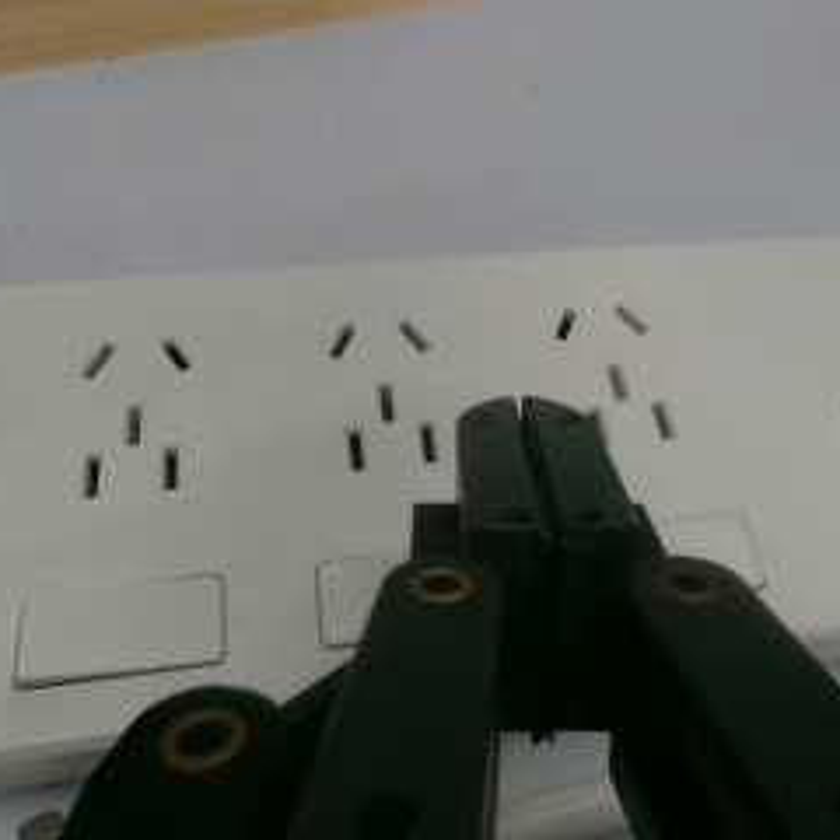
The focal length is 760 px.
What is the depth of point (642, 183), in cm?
21.0
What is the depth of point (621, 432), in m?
0.14
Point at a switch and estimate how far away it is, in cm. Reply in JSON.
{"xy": [103, 631], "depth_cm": 11.2}
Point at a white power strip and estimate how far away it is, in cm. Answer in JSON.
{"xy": [138, 453], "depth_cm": 12.8}
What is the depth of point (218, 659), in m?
0.11
